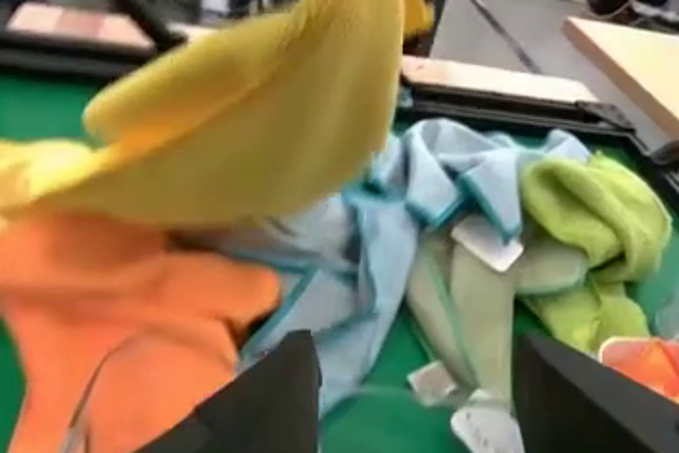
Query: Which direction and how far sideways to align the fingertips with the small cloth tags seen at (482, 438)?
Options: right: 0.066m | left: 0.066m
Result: right: 0.066m
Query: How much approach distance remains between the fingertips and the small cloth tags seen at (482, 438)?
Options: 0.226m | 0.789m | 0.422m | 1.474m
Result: 0.226m
